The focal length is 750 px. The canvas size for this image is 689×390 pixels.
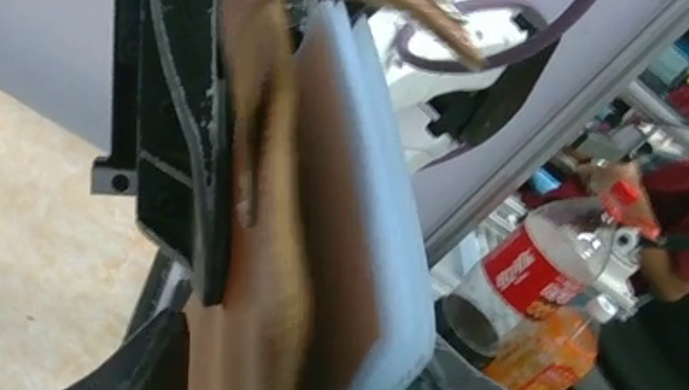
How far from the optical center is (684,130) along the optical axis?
106.3 cm

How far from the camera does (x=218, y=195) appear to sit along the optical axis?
17.6 cm

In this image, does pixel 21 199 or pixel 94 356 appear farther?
pixel 21 199

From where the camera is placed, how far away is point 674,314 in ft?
8.815

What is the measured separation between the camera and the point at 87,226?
0.762m

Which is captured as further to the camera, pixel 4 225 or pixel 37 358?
pixel 4 225

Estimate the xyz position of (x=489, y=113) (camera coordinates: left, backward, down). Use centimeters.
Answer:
(-10.9, -58.4, -6.2)

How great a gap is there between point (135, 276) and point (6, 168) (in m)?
0.174

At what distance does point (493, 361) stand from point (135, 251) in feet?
1.587

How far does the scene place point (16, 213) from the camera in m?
0.709

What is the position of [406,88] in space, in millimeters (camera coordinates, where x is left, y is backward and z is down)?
(-37, -467, -65)

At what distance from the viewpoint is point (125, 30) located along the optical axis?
242 mm

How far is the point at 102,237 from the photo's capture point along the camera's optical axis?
0.766m

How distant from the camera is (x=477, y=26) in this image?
0.499 metres

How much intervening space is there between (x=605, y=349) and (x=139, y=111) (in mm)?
2442

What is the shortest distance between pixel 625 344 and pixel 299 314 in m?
2.670

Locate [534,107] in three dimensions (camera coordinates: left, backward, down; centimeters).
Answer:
(-22.1, -90.3, -10.2)

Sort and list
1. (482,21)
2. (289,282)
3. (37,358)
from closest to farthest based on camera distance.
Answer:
1. (289,282)
2. (482,21)
3. (37,358)

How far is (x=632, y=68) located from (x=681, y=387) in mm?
2076

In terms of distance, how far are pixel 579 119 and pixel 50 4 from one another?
62.6 centimetres

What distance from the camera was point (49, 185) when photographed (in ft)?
2.519

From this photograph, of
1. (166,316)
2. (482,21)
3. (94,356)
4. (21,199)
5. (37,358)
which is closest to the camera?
(166,316)
